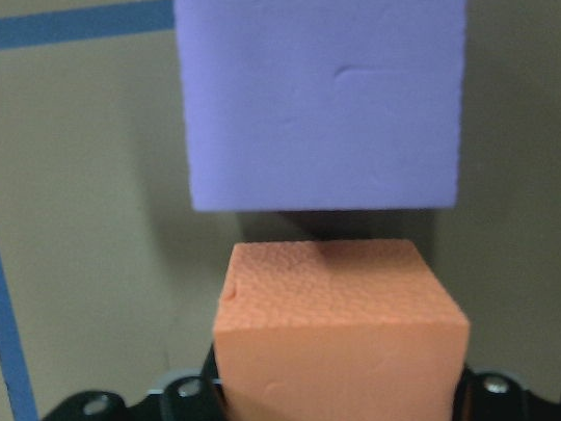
Prompt: Between point <116, 64> and point <289, 87>, which is further from where the shot was taken?
Response: point <116, 64>

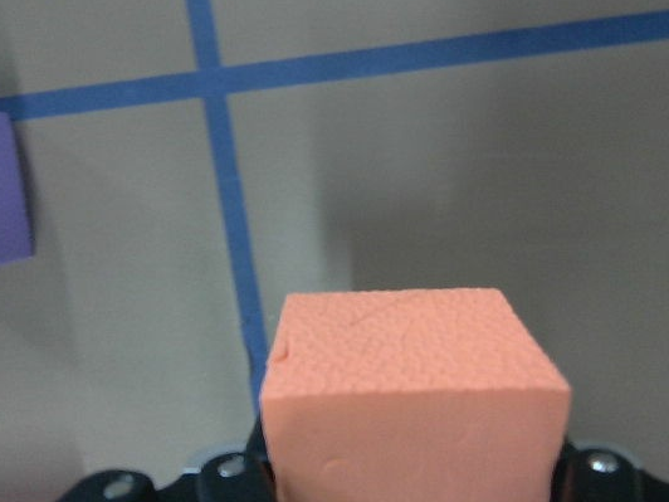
Prompt: Between point <423, 487> and point <150, 295>, which is further from where the shot was taken?
Response: point <150, 295>

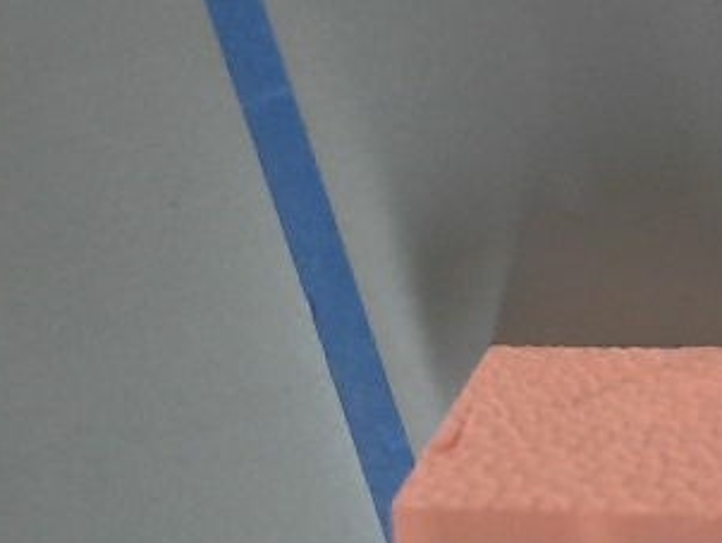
Prompt: Between point <613, 534> and point <474, 438>, which is further from where the shot was taken?
Response: point <474, 438>

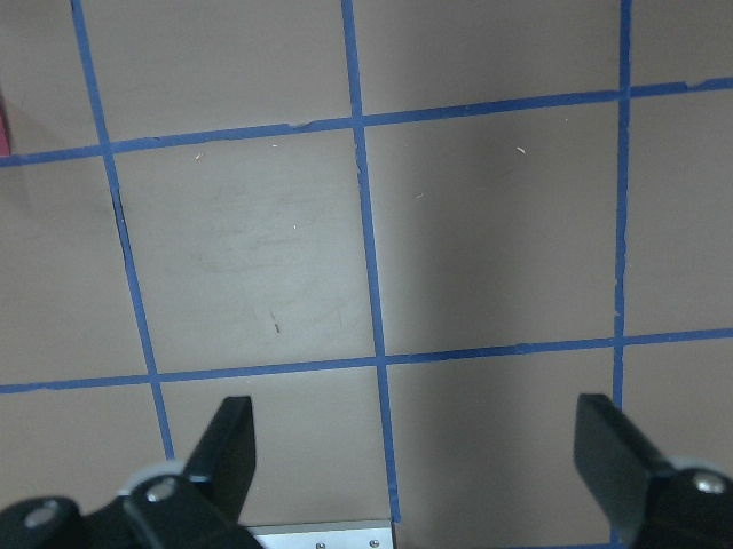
Prompt: Between point <661, 514> and point <526, 188>, which is further from where the shot was taken?
Response: point <526, 188>

